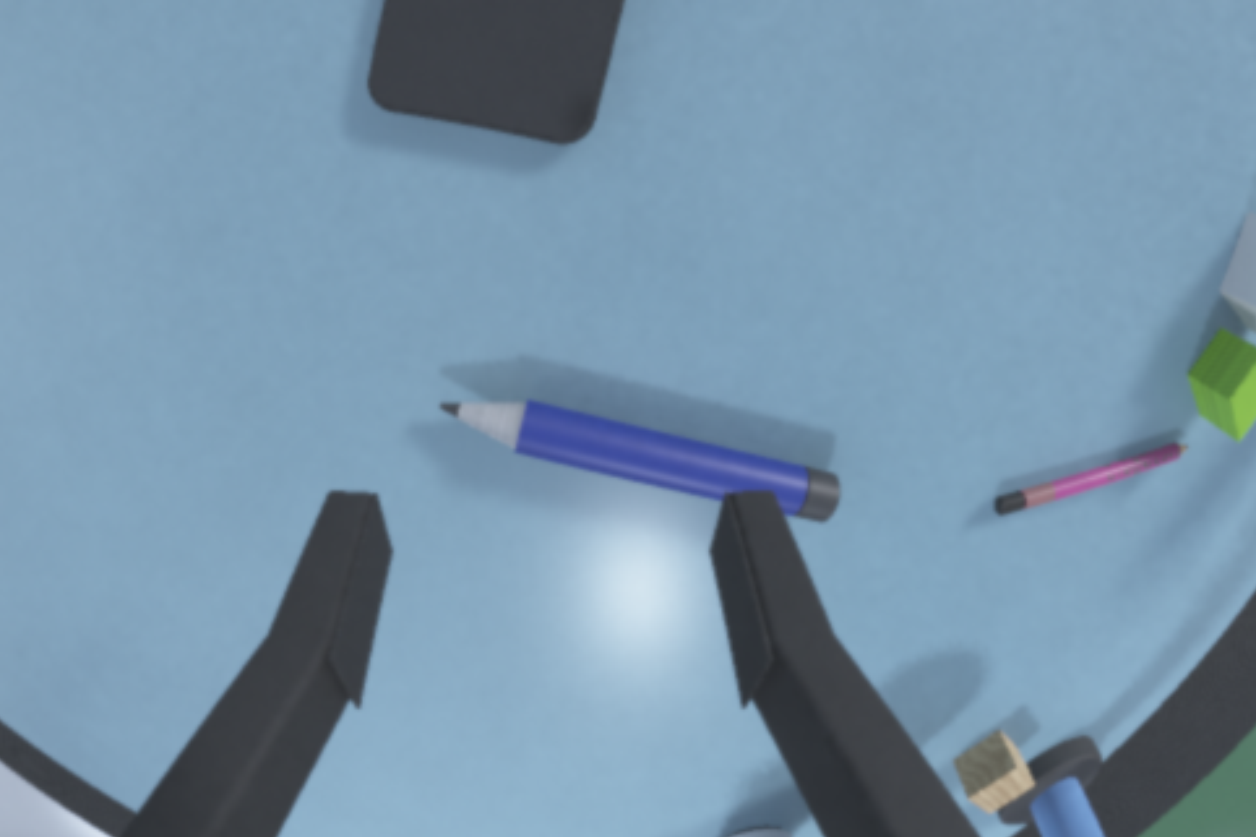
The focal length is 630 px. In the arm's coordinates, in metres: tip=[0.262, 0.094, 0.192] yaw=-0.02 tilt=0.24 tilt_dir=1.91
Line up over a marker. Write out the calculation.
Marker: pixel (650, 455)
Where the gripper would land: (579, 324)
Offset right in the image ≈ 0.024 m
Offset up in the image ≈ -0.038 m
Image right, in the arm's axes = (cos(yaw), sin(yaw)) = (cos(-0.02), sin(-0.02)) = (1.000, -0.020)
Image up, in the arm's axes = (-sin(yaw), cos(yaw)) = (0.020, 1.000)
Move = offset right × image right + offset up × image up = 0.024 × (1.000, -0.020) + (-0.038) × (0.020, 1.000) = (0.023, -0.038) m
Goal = tip + move = (0.262, 0.094) + (0.023, -0.038) = (0.285, 0.056) m
Distance to move = √(0.023² + (-0.038)²) = 0.044 m
Lined up already (within 0.02 m)? 0.044 ≥ 0.02, so no
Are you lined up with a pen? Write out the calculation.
Pen: pixel (1085, 481)
Where the gripper would land: (579, 324)
Offset right in the image ≈ 0.222 m
Offset up in the image ≈ -0.056 m
Image right, in the arm's axes = (cos(yaw), sin(yaw)) = (cos(-0.02), sin(-0.02)) = (1.000, -0.020)
Image up, in the arm's axes = (-sin(yaw), cos(yaw)) = (0.020, 1.000)
Move = offset right × image right + offset up × image up = 0.222 × (1.000, -0.020) + (-0.056) × (0.020, 1.000) = (0.221, -0.060) m
Goal = tip + move = (0.262, 0.094) + (0.221, -0.060) = (0.483, 0.034) m
Distance to move = √(0.221² + (-0.060)²) = 0.229 m
Lined up (within 0.02 m)? 0.229 ≥ 0.02, so no
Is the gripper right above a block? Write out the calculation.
Block: pixel (1239, 282)
Where the gripper would land: (579, 324)
Offset right in the image ≈ 0.299 m
Offset up in the image ≈ 0.041 m
Image right, in the arm's axes = (cos(yaw), sin(yaw)) = (cos(-0.02), sin(-0.02)) = (1.000, -0.020)
Image up, in the arm's axes = (-sin(yaw), cos(yaw)) = (0.020, 1.000)
Move = offset right × image right + offset up × image up = 0.299 × (1.000, -0.020) + 0.041 × (0.020, 1.000) = (0.300, 0.035) m
Goal = tip + move = (0.262, 0.094) + (0.300, 0.035) = (0.562, 0.129) m
Distance to move = √(0.300² + 0.035²) = 0.302 m
Lined up (within 0.02 m)? 0.302 ≥ 0.02, so no
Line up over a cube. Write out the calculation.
Cube: pixel (1231, 384)
Where the gripper would land: (579, 324)
Offset right in the image ≈ 0.288 m
Offset up in the image ≈ -0.001 m
Image right, in the arm's axes = (cos(yaw), sin(yaw)) = (cos(-0.02), sin(-0.02)) = (1.000, -0.020)
Image up, in the arm's axes = (-sin(yaw), cos(yaw)) = (0.020, 1.000)
Move = offset right × image right + offset up × image up = 0.288 × (1.000, -0.020) + (-0.001) × (0.020, 1.000) = (0.288, -0.007) m
Goal = tip + move = (0.262, 0.094) + (0.288, -0.007) = (0.550, 0.087) m
Distance to move = √(0.288² + (-0.007)²) = 0.288 m
Lined up already (within 0.02 m)? 0.288 ≥ 0.02, so no
